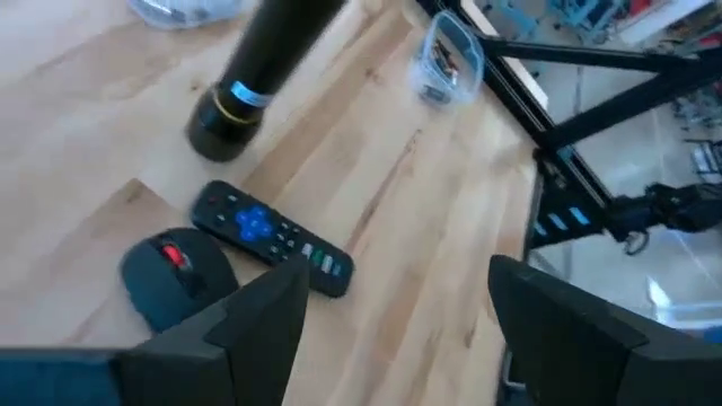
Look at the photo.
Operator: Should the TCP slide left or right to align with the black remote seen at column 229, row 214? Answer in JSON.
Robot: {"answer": "left"}
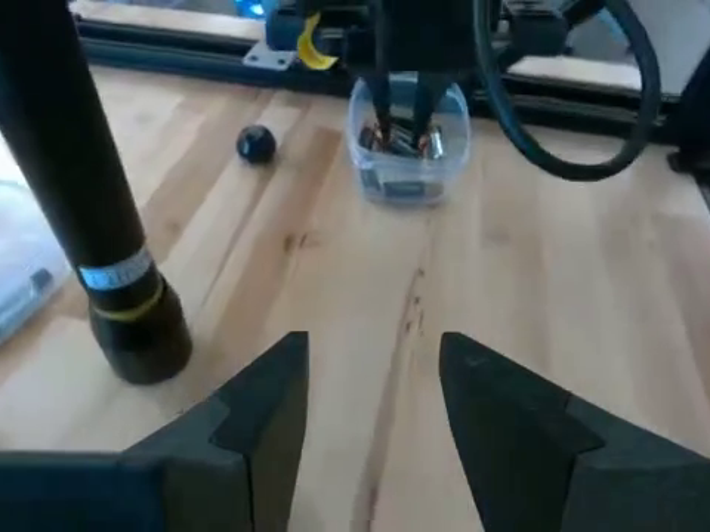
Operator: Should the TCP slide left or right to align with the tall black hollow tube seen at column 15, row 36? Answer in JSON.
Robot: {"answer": "left"}
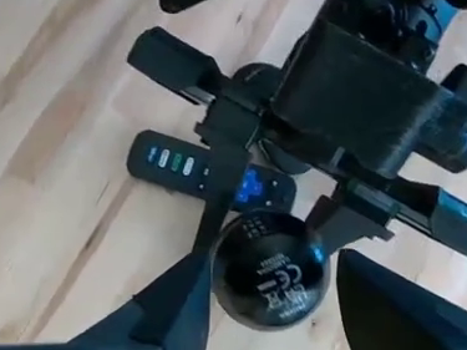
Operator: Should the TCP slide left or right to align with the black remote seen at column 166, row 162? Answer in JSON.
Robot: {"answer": "left"}
